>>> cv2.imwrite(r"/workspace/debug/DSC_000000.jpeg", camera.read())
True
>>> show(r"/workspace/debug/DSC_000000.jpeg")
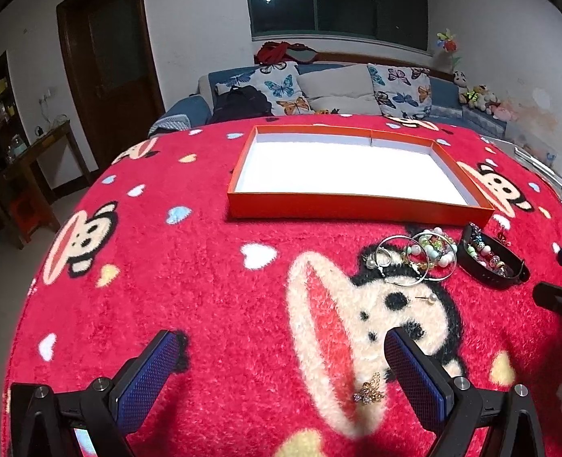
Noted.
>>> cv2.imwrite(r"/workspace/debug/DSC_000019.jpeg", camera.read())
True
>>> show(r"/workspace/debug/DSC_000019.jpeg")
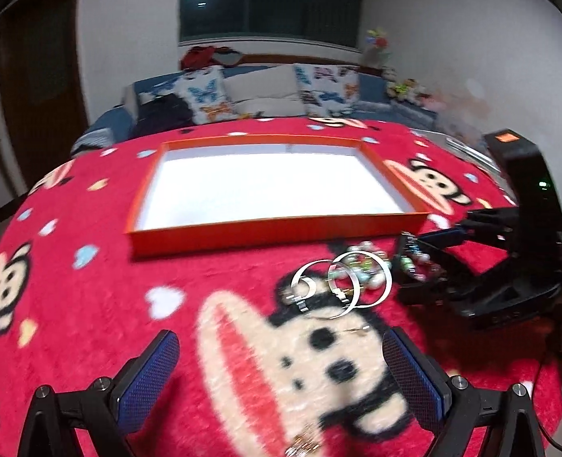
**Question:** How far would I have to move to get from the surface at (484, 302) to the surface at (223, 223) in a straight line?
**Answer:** 19.7 centimeters

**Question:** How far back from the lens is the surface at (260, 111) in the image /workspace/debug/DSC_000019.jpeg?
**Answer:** 160.7 centimeters

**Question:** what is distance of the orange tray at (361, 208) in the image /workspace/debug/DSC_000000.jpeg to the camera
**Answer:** 23.0 centimeters

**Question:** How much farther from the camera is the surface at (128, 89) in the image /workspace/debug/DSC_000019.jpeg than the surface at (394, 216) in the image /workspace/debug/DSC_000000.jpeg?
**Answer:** 112.1 centimeters

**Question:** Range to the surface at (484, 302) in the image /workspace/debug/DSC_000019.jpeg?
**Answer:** 11.4 centimeters

